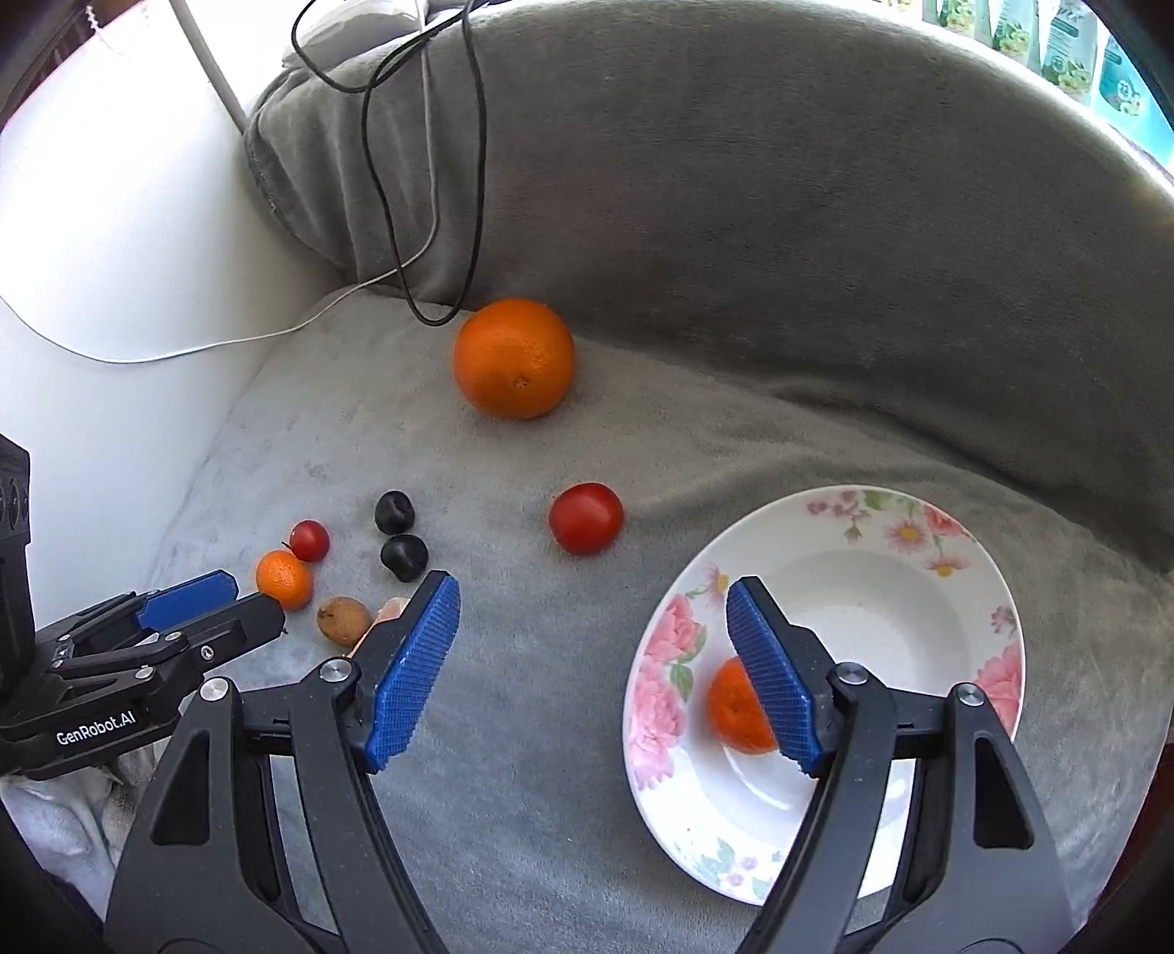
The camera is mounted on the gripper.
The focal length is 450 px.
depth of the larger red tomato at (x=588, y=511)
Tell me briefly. I'd estimate 19.4 cm.
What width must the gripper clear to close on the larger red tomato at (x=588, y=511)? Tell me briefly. My estimate is 3.3 cm.
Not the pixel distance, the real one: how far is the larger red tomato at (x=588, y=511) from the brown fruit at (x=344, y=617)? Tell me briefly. Best guess: 13.7 cm.
